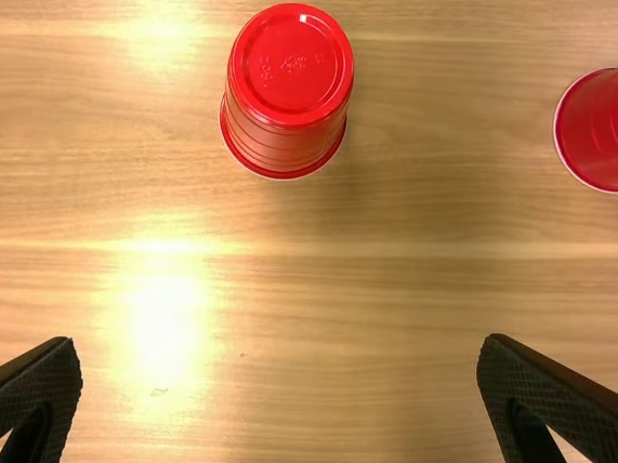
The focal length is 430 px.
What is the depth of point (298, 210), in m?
0.323
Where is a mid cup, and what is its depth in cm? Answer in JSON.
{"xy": [591, 129], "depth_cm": 29.7}
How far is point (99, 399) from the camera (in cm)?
32.0
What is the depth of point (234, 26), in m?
0.320
